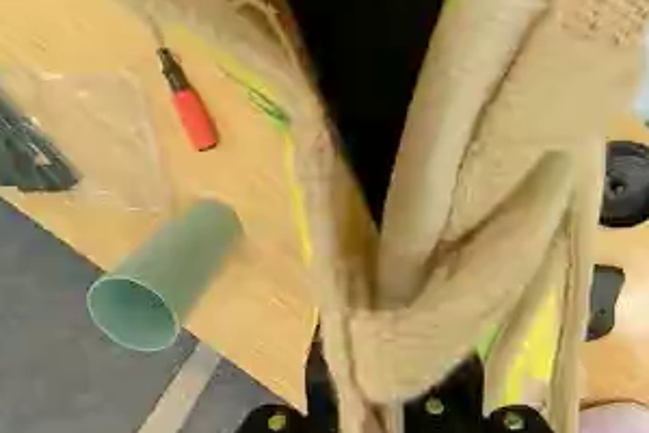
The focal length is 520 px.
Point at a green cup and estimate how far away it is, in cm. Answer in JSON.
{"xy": [159, 271], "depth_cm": 48.6}
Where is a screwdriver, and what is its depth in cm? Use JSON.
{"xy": [195, 122], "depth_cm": 54.9}
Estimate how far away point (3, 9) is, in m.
0.547
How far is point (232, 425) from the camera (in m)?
0.726
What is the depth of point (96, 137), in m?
0.603
